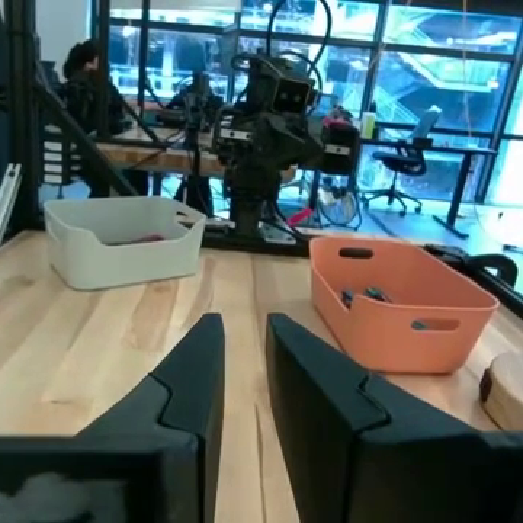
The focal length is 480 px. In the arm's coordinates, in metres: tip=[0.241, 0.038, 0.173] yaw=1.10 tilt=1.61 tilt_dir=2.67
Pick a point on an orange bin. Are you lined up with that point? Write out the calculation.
Orange bin: at (413, 333)
Spot straight below the gripper: below the picture
Error right in the picture: about 0.181 m
Error up in the picture: about 0.288 m
Picture right, in the arm's axes = (cos(yaw), sin(yaw)) = (cos(1.10), sin(1.10)) = (0.454, 0.891)
Picture up, in the arm's axes = (-sin(yaw), cos(yaw)) = (-0.891, 0.454)
Move = error right * picture right + error up * picture up = 0.181 * (0.454, 0.891) + 0.288 * (-0.891, 0.454) = (-0.174, 0.292) m
Goal = tip + move = (0.241, 0.038) + (-0.174, 0.292) = (0.067, 0.330) m
Length of the move = sqrt((-0.174)^2 + 0.292^2) = 0.340 m
Lined up (within 0.02 m)? 0.340 >= 0.02, so no
